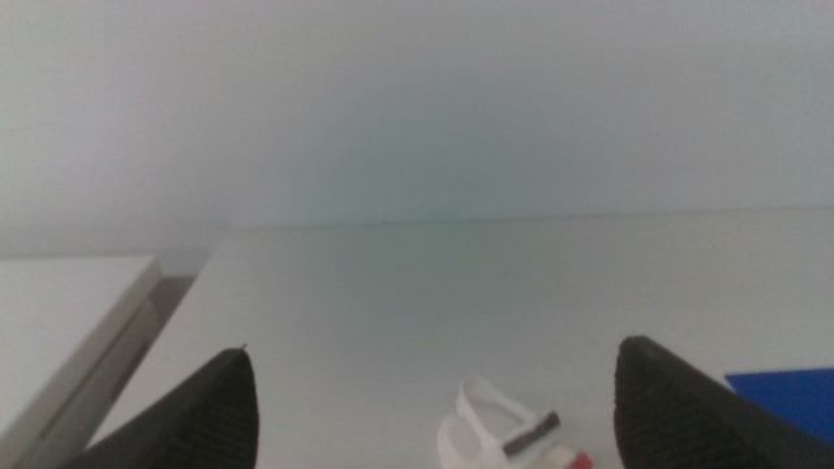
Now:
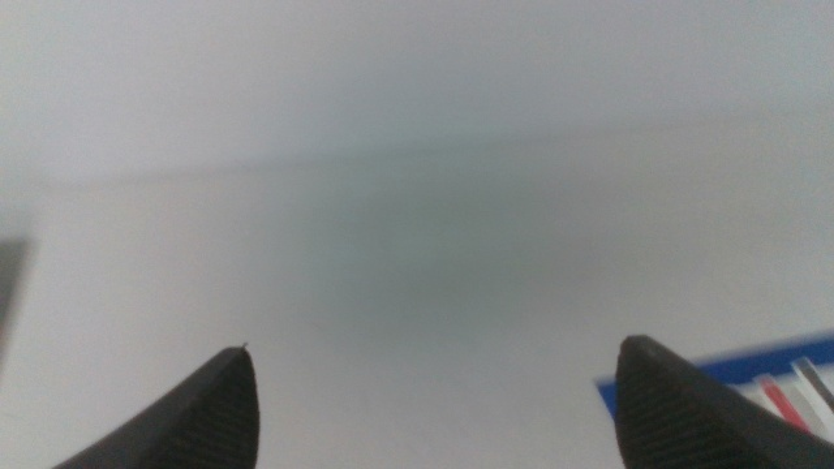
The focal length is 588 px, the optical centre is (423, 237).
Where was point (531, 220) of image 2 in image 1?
[644, 247]
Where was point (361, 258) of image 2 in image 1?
[479, 265]
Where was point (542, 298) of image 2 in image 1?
[659, 302]
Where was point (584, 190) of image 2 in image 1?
[698, 227]
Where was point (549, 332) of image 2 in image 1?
[667, 326]
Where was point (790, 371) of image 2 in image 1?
out of view
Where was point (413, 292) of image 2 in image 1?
[528, 291]
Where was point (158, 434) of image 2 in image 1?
on the gripper
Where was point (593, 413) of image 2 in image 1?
hidden
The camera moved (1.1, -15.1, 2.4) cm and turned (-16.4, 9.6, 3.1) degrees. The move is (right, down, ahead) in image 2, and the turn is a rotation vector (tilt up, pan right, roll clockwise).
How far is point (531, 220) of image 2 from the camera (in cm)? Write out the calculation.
Match in image 1: (644, 247)
Lens distortion: small
Without the rotation = (644, 247) rotated by (16.4, -9.6, -3.1) degrees = (539, 69)
Shift in y = 69 - 220 = -151 px
Pixels from centre = 69 - 237 = -168 px
Depth = (focal length * move down - pixels from centre * move ahead) / shift = (588 * (-15.1) - (-168) * 2.4) / (-151) = (-8878.8 - (-403.2)) / (-151) = -8475.6 / (-151) = 56.1 cm
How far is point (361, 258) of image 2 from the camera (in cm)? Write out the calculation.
Match in image 1: (479, 265)
Lens distortion: small
Without the rotation = (479, 265) rotated by (16.4, -9.6, -3.1) degrees = (377, 93)
Shift in y = 93 - 258 = -165 px
Pixels from centre = 93 - 237 = -144 px
Depth = (focal length * move down - pixels from centre * move ahead) / shift = (588 * (-15.1) - (-144) * 2.4) / (-165) = (-8878.8 - (-345.6)) / (-165) = -8533.2 / (-165) = 51.7 cm
